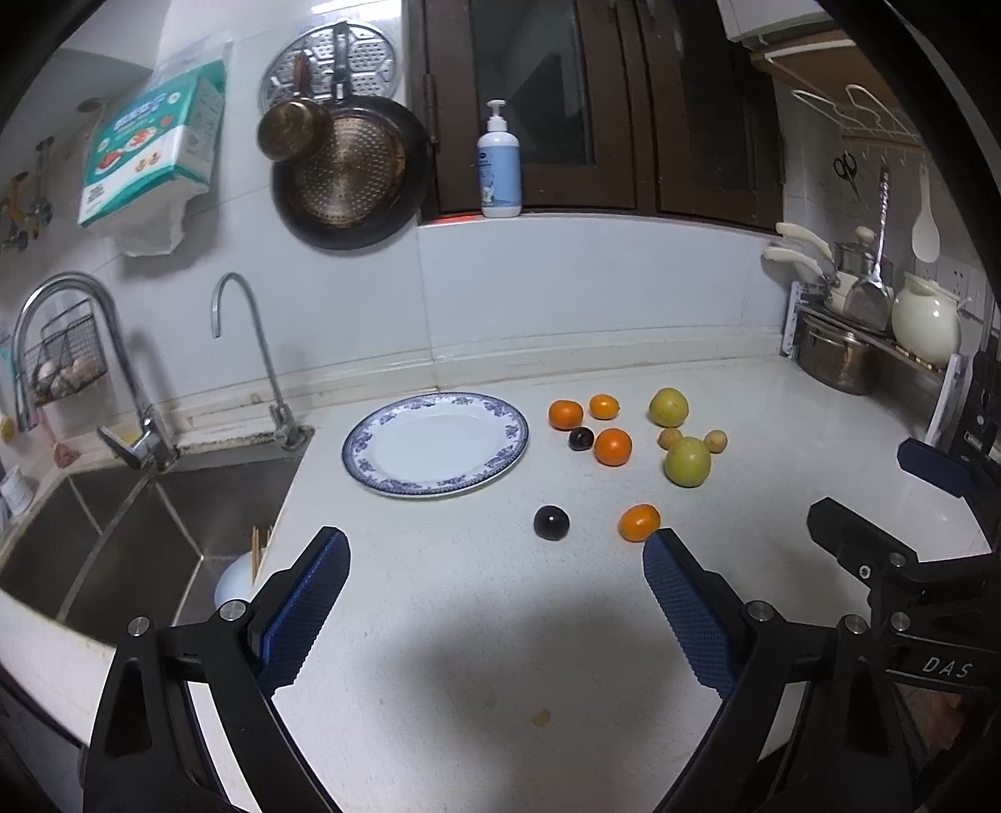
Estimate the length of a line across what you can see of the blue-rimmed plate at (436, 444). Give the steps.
Real span ≈ 21.4 cm
Edges: (342, 459), (528, 429)
Span in the image = √((528 - 342)² + (459 - 429)²) = 188 px
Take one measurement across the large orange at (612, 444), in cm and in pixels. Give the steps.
Real span ≈ 3.8 cm
Edges: (609, 465), (616, 428)
Span in the image = √((616 - 609)² + (465 - 428)²) = 38 px
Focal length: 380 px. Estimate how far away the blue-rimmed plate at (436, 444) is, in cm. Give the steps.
Depth = focal length · real span / span in the image = 380 · 21.4 / 188 = 43.3 cm
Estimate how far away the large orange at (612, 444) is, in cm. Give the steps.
Depth = focal length · real span / span in the image = 380 · 3.8 / 38 = 38.0 cm
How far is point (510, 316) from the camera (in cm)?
55.0
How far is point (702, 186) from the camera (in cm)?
52.3
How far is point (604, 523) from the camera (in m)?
0.317
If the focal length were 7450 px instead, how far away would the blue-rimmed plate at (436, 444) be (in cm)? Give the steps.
Depth = focal length · real span / span in the image = 7450 · 21.4 / 188 = 848.0 cm
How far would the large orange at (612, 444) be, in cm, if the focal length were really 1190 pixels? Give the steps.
Depth = focal length · real span / span in the image = 1190 · 3.8 / 38 = 119.0 cm
